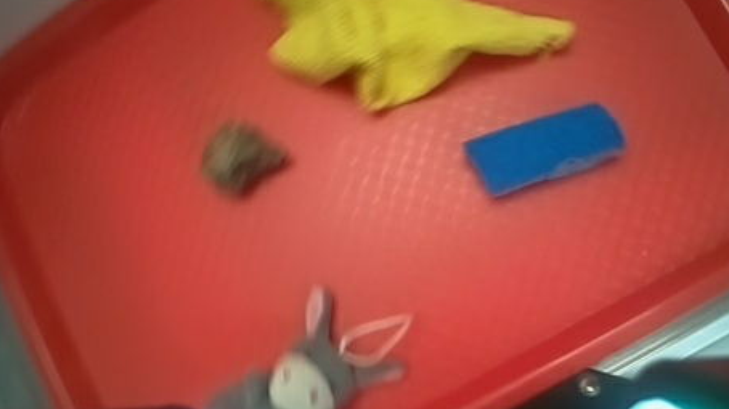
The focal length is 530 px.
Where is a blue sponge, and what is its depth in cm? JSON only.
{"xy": [548, 148], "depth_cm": 25.0}
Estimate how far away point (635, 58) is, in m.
0.268
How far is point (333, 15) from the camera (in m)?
0.244
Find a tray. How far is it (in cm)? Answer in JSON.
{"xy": [124, 278], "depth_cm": 28.8}
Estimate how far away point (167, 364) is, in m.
0.284
